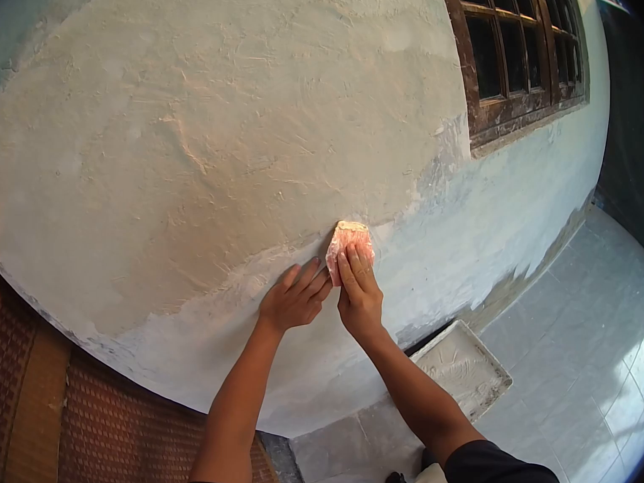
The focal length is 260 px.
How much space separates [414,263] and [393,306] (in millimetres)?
143

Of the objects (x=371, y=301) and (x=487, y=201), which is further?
(x=487, y=201)

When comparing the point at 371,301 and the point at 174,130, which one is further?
the point at 371,301

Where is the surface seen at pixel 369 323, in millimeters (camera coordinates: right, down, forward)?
(74, 125, 377)

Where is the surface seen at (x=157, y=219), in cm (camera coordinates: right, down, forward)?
(-21.6, -3.1, 29.1)

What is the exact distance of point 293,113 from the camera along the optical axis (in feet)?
0.94

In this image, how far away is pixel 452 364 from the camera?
2.604 ft

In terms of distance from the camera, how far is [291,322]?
1.447 feet

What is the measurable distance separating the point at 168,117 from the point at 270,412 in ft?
3.16

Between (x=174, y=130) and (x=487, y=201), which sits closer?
(x=174, y=130)

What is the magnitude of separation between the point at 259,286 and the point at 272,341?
9.7 centimetres

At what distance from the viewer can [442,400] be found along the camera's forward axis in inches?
11.77

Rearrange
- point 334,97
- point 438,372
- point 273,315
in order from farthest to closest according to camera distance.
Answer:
point 438,372, point 273,315, point 334,97

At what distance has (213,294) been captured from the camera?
401 mm

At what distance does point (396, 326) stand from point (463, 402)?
1.371 ft

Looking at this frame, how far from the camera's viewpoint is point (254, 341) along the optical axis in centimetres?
39.1

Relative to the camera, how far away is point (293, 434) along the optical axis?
1.09 m

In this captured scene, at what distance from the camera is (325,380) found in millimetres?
762

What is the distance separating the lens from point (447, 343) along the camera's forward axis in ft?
2.84

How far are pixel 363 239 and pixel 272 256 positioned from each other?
153 millimetres

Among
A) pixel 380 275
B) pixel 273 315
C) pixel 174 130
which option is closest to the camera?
pixel 174 130

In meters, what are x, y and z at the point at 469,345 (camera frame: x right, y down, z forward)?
(0.572, 0.392, 0.819)

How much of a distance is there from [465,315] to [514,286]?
44.5cm
